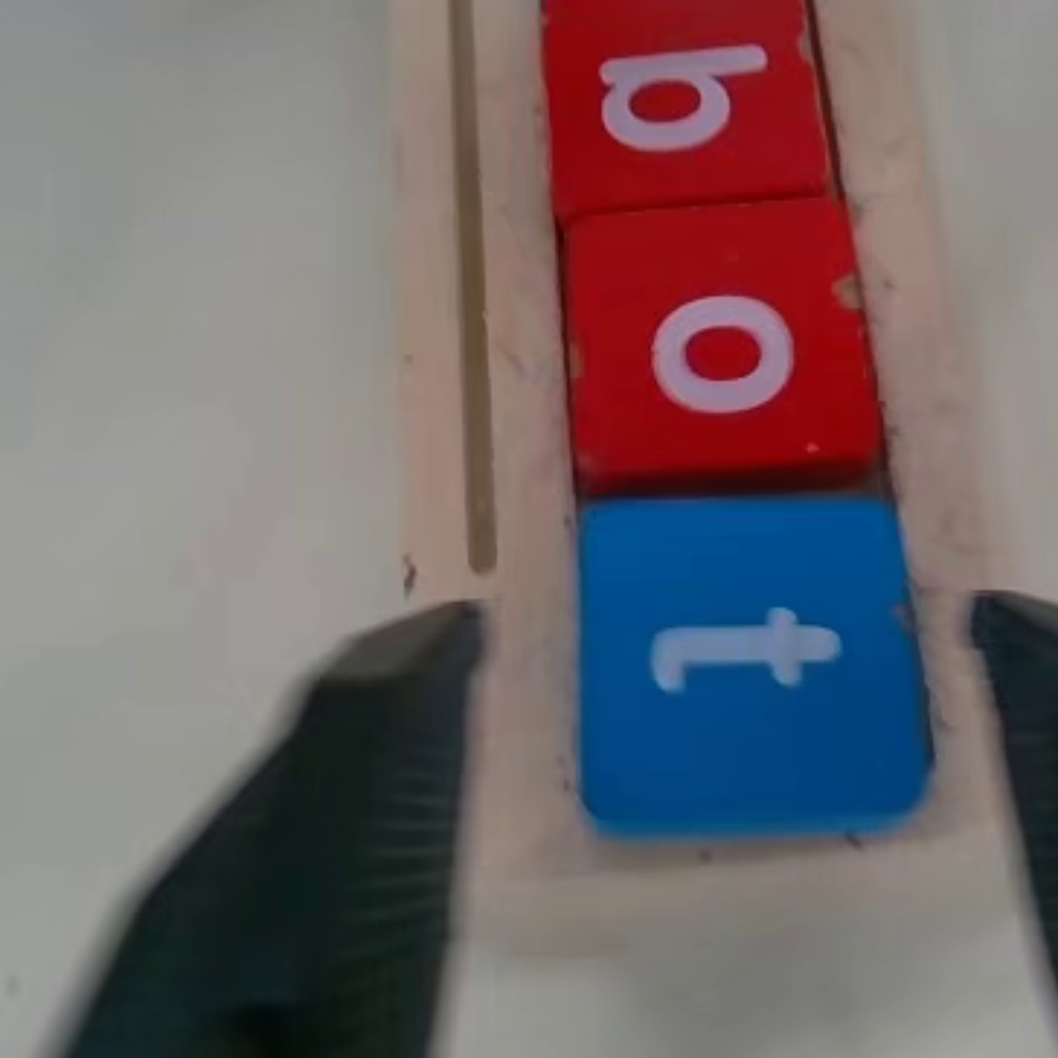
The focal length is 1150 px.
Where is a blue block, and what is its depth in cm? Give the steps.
Position in the image: (754, 684)
Endpoints: (582, 668), (919, 668)
Size in pixels = 919 - 582 = 337 px
Real size: about 2.9 cm
Depth = focal length * real size / size in pixels = 1150 * 2.9 / 337 = 9.9 cm
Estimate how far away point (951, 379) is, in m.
0.121
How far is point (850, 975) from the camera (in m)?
0.118
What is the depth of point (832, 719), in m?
0.097
